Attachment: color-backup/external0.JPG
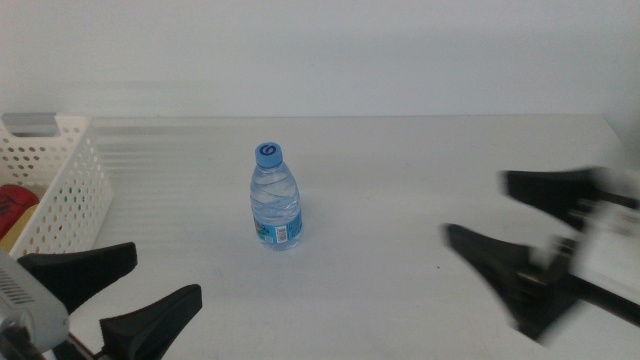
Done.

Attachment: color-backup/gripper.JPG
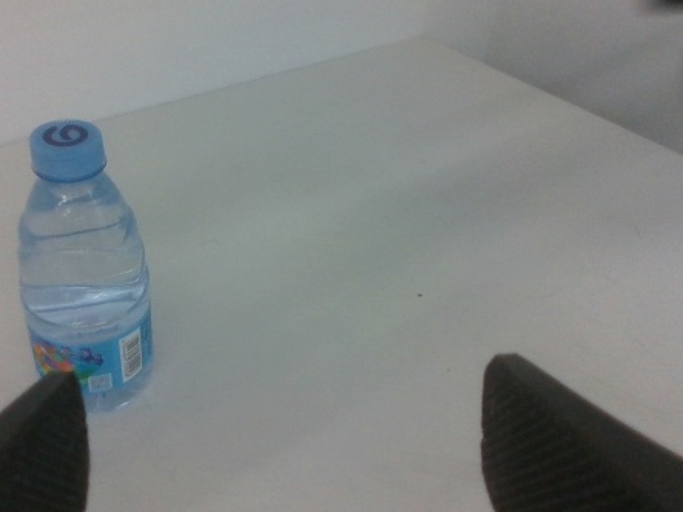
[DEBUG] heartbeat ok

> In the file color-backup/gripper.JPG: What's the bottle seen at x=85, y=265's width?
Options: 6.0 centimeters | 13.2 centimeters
6.0 centimeters
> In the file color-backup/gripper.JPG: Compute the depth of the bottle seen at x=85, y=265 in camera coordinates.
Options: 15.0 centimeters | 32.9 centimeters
32.9 centimeters
